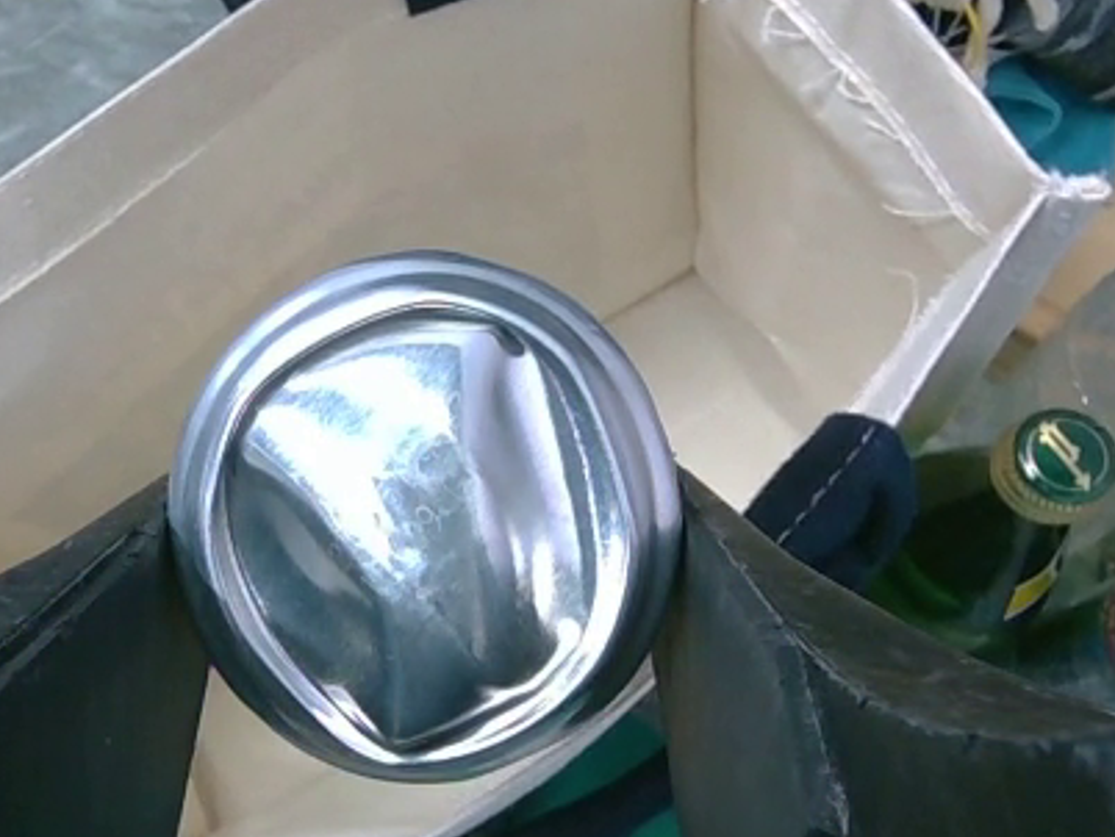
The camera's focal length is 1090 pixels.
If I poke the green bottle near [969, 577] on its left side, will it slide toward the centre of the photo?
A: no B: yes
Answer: A
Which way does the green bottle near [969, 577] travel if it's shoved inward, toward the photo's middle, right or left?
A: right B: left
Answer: B
